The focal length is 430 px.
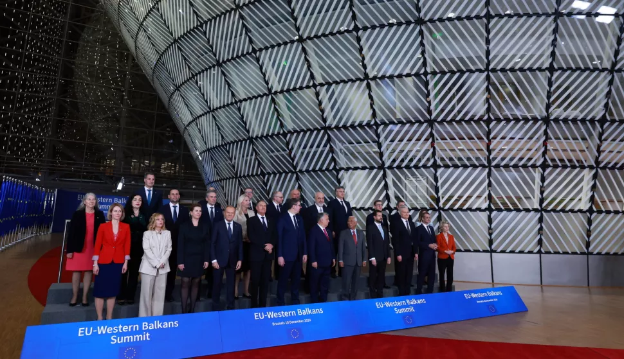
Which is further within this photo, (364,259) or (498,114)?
(498,114)

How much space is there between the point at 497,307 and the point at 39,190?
26900 millimetres

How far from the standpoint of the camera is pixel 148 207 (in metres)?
7.92

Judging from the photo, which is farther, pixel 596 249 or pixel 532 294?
pixel 596 249

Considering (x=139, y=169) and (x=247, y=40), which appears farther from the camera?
(x=139, y=169)

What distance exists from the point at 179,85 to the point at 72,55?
78.6 ft

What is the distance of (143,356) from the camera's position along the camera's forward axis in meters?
5.18

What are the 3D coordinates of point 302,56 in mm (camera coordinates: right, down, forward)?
(-348, -4588, 15945)

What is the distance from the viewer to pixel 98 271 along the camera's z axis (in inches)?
253

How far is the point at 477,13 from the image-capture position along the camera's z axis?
45.0 feet

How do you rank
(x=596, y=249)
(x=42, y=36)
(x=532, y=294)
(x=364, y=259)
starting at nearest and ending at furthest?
(x=364, y=259), (x=532, y=294), (x=596, y=249), (x=42, y=36)

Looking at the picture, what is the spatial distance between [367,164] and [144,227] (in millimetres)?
10092

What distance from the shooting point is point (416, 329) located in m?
7.50

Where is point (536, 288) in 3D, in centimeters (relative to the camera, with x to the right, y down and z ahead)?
(719, 351, 1370)

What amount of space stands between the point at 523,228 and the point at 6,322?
48.1 ft

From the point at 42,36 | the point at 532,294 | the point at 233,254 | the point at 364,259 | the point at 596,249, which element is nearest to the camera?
the point at 233,254

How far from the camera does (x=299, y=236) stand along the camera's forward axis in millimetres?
8336

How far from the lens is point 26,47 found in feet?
118

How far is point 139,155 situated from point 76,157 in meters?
5.15

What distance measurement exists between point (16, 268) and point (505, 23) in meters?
16.9

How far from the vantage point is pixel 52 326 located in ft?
15.9

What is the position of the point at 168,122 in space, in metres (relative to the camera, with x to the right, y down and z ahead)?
(-13.97, -5.53, 41.69)

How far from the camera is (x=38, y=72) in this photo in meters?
37.0
